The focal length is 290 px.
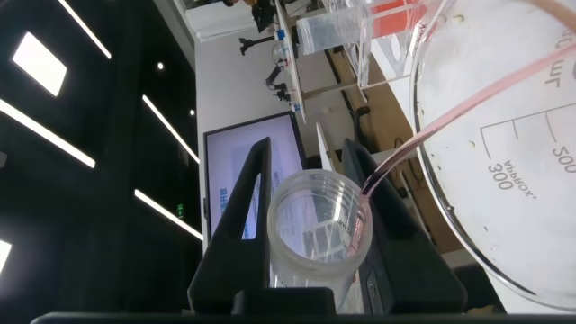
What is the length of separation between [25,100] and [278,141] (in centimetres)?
266.2

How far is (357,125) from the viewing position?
3.129 meters

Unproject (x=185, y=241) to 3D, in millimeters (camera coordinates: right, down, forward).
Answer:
(-1587, 1315, 4733)

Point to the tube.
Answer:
(320,229)

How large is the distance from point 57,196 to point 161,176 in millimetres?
1580

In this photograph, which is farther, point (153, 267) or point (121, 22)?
point (121, 22)

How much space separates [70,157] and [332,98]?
128.91 inches

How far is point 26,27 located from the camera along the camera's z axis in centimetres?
311.3

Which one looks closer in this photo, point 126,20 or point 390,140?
point 390,140

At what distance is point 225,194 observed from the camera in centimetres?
313.5

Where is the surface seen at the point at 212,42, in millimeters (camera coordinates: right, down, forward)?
(-1128, -1900, 4651)

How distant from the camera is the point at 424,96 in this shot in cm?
31.9

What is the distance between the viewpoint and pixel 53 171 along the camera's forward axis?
10.078 ft

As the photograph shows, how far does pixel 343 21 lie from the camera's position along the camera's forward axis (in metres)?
0.248

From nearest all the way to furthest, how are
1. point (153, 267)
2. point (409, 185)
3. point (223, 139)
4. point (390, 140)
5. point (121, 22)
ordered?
1. point (409, 185)
2. point (390, 140)
3. point (223, 139)
4. point (153, 267)
5. point (121, 22)

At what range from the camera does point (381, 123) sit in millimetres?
2843

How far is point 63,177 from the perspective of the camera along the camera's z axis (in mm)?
3150

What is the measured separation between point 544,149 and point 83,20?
4900 millimetres
